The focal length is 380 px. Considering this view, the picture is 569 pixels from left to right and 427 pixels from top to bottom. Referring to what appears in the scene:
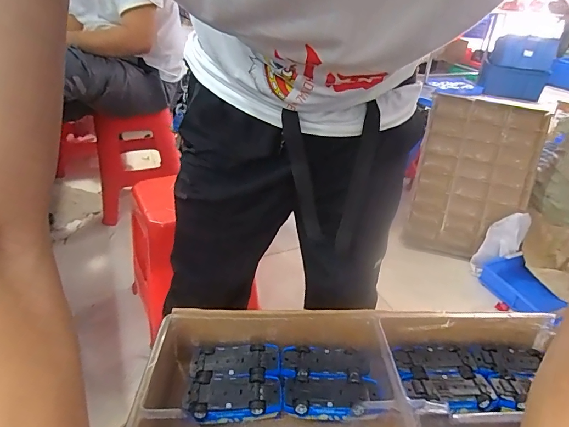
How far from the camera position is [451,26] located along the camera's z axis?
0.248 metres

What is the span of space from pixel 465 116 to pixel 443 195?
0.344 metres

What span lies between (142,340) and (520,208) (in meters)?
1.614

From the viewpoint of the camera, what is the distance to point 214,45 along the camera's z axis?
46.1 centimetres

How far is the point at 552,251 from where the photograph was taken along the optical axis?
1531 millimetres

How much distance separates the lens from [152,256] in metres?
1.041

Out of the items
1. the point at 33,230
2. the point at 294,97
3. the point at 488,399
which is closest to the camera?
the point at 33,230

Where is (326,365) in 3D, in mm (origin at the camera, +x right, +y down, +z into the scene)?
(62, 224, 555)

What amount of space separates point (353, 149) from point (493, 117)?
1317 millimetres

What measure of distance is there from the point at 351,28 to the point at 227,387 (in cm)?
47.0

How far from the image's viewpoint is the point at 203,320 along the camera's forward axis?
57.8 centimetres

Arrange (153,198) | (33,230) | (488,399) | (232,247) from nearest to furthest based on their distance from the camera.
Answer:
(33,230)
(488,399)
(232,247)
(153,198)

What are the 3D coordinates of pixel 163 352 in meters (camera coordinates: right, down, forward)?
(-0.162, 0.186, 0.514)

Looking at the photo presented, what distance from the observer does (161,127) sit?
170.5cm

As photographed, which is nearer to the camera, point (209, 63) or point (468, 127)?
point (209, 63)

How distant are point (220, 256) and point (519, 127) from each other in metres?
1.448

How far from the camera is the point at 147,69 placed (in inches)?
55.93

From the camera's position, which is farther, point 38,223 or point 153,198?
point 153,198

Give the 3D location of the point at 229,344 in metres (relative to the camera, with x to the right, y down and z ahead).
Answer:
(-0.085, 0.202, 0.588)

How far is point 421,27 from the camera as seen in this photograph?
246mm

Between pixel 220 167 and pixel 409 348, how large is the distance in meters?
0.408

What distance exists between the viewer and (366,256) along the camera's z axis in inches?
24.82

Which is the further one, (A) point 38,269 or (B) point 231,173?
(B) point 231,173
